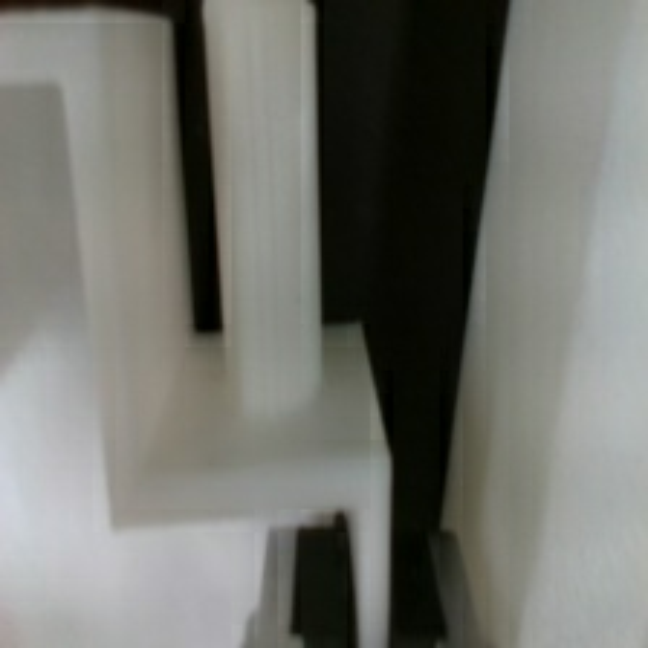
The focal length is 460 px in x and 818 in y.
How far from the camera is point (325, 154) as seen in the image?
0.080m

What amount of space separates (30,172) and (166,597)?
0.160 feet

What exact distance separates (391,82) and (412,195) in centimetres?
1.2

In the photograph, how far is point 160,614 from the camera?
89 millimetres

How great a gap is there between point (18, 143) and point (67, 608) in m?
0.049

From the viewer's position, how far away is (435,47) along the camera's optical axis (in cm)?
7.8

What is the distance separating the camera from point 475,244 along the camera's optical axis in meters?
0.084

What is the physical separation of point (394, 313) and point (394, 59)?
0.085ft

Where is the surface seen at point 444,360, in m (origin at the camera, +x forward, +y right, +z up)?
(0.089, 0.022, -0.005)

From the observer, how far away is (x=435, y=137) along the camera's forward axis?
0.081m

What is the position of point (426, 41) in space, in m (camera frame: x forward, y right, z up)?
(0.078, 0.017, 0.027)

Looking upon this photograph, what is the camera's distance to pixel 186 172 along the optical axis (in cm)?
7.7

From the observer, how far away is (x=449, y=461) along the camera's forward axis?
91 millimetres

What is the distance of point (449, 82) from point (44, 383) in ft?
0.249

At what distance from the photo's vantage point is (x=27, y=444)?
8.1 centimetres

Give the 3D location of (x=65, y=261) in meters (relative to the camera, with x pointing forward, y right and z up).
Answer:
(0.076, -0.044, 0.005)

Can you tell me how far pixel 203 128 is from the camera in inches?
2.97
